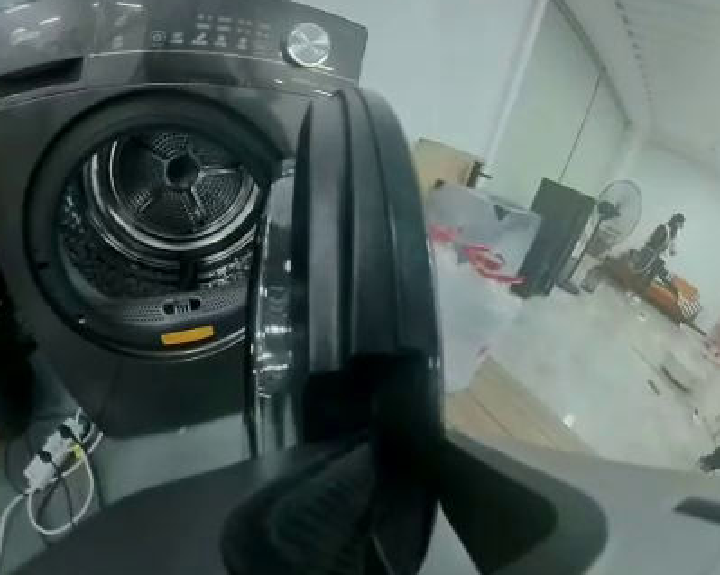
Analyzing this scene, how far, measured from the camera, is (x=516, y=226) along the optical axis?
1.36 metres

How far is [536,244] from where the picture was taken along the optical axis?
2127 mm

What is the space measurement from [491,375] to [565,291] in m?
2.43

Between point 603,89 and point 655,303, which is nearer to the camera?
point 603,89

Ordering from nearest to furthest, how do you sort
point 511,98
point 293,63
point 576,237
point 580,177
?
point 293,63 < point 511,98 < point 576,237 < point 580,177

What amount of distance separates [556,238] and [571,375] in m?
1.21

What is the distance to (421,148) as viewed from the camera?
1410 millimetres

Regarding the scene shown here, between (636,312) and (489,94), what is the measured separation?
381.5 cm

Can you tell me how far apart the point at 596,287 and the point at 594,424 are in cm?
311.9

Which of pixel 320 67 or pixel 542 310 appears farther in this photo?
pixel 542 310

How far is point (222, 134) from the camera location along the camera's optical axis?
0.38 m

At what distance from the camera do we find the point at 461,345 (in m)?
0.84

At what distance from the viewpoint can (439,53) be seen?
3.725 ft

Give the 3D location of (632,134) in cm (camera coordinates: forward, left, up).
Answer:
(290.8, -452.4, 276.9)

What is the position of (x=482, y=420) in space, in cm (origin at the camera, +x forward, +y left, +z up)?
(93.6, -47.6, -53.7)

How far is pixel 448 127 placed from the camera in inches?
56.60

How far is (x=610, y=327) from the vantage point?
7.191 feet
